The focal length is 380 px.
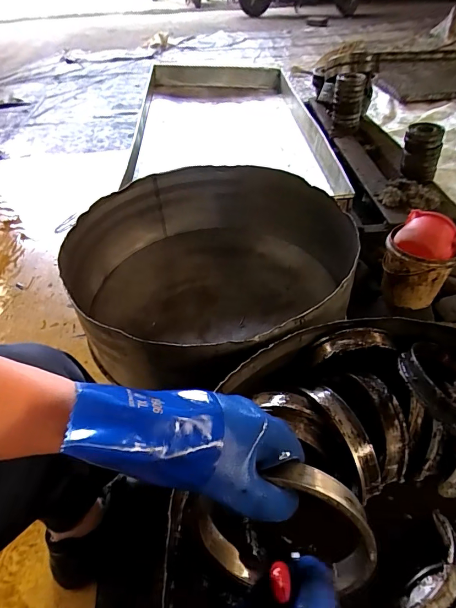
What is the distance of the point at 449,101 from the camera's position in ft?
6.390

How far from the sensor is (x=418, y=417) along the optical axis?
0.487m

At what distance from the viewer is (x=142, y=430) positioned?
0.292m

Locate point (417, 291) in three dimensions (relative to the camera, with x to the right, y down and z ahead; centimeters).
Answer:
(47.6, -3.3, 95.7)

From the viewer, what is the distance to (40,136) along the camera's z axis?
214.5 cm

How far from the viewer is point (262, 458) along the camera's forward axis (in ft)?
1.115

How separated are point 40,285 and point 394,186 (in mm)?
1188

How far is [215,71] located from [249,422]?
2206 millimetres

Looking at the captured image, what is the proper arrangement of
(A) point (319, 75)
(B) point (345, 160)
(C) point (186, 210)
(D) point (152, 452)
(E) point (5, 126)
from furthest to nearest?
(E) point (5, 126) > (A) point (319, 75) > (B) point (345, 160) > (C) point (186, 210) > (D) point (152, 452)

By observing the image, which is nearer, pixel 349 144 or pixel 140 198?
pixel 140 198

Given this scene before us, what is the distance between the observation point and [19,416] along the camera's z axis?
12.29 inches

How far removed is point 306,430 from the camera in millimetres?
480

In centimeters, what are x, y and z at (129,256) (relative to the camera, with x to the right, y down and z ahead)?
(-26.7, -12.9, 103.4)

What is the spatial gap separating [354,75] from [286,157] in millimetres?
386

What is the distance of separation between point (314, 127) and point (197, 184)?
0.683m

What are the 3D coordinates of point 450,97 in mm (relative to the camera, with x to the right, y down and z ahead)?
(1150, -1067, 1968)

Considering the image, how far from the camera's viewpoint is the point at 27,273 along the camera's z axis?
1.294m

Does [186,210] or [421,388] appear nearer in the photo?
[421,388]

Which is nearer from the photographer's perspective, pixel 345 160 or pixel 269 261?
pixel 269 261

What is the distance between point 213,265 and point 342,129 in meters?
0.990

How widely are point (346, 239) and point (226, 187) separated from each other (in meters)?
0.352

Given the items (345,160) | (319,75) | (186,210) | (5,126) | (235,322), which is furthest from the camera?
(5,126)

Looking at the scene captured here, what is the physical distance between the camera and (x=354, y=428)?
0.468m
